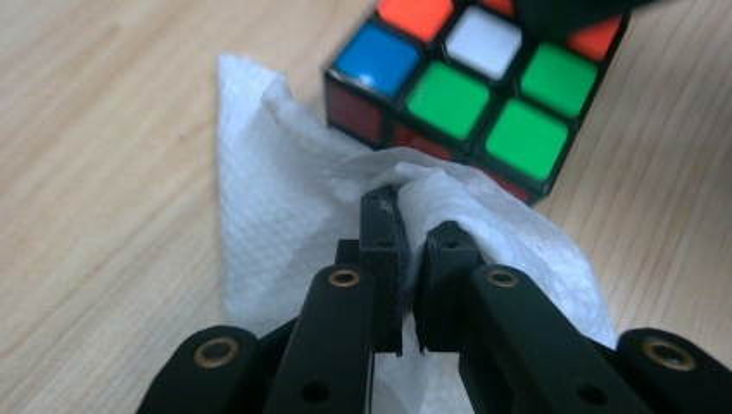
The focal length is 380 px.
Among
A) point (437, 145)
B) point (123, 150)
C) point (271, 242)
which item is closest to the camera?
point (437, 145)

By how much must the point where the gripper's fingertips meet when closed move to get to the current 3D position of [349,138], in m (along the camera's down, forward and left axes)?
(-0.029, 0.003, 0.015)

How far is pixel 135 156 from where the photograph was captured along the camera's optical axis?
0.446ft

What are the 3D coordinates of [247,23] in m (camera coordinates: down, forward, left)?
(-0.077, 0.156, 0.050)

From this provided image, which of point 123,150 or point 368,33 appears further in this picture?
point 123,150

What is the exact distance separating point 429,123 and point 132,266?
10.7 cm

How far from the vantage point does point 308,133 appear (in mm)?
123

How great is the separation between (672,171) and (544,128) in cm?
9.5

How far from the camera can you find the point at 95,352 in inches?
4.53

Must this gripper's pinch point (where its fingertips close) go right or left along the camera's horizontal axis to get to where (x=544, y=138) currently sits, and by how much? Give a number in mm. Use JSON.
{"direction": "right", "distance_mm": 30}

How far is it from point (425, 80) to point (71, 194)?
0.419ft

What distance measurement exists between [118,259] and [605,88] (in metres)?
0.193

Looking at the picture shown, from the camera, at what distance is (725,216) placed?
0.136 meters

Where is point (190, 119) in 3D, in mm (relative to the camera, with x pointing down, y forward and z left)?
(-33, 141, 66)

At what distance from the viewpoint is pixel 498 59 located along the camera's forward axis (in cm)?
8.8

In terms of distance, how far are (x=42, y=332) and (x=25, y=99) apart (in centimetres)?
8.9

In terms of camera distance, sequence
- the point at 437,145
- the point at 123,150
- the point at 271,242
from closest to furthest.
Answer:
the point at 437,145
the point at 271,242
the point at 123,150

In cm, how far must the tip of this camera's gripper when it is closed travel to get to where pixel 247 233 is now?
4.7

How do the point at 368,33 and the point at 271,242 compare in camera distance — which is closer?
the point at 368,33

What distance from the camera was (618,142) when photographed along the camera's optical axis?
14.4cm

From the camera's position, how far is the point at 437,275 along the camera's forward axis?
67 mm

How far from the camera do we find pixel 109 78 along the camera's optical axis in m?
0.146

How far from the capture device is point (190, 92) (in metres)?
0.145

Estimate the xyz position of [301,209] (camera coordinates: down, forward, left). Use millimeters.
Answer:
(1, 119, 20)

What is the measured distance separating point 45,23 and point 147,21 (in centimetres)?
4.1

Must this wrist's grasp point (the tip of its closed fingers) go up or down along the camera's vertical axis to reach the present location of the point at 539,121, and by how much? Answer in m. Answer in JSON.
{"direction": "up", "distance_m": 0.027}
